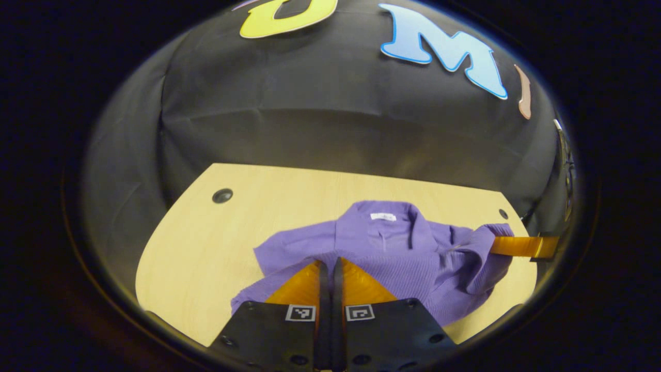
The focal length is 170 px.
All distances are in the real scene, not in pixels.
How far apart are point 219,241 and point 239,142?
344mm

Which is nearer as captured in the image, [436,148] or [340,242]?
[340,242]

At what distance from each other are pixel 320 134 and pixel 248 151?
234 millimetres

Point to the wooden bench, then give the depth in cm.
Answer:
(207, 243), 23.2 cm

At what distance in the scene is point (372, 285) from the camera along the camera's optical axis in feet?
0.303

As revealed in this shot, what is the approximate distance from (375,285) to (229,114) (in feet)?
1.813

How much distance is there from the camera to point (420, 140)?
1.207 ft

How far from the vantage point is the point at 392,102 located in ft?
1.051

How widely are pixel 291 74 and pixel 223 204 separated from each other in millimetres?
391

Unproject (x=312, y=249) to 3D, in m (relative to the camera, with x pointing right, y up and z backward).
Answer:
(-0.028, -0.105, -0.242)

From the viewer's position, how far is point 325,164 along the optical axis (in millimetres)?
454

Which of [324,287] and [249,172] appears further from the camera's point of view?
[249,172]

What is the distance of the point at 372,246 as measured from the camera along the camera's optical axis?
25.3 centimetres

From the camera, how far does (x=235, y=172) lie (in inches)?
17.09

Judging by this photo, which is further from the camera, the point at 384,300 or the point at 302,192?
the point at 302,192

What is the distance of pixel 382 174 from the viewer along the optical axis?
1.497 ft

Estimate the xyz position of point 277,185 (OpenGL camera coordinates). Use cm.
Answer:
(-13.3, 1.1, -39.4)

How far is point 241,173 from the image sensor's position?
1.404 ft
